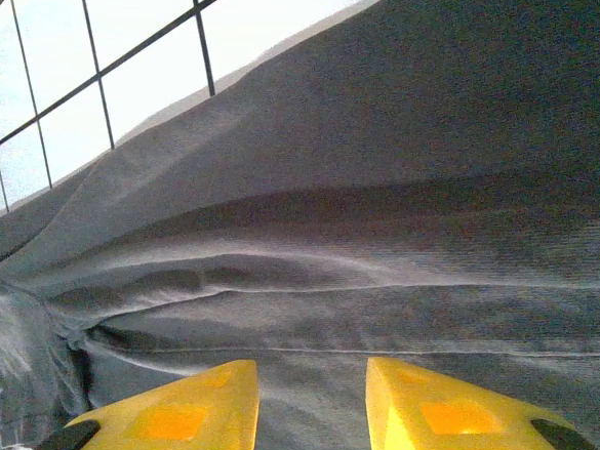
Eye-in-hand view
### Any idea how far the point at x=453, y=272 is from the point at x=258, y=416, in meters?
I get 0.131 meters.

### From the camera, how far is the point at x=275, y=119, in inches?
That's 7.2 inches.

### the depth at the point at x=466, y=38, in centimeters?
Estimated at 13.2 centimeters.

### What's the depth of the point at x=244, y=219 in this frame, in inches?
The depth is 7.6 inches.

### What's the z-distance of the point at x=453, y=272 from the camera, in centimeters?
The depth is 14.4 centimeters.

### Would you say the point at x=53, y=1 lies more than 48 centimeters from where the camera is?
Nope

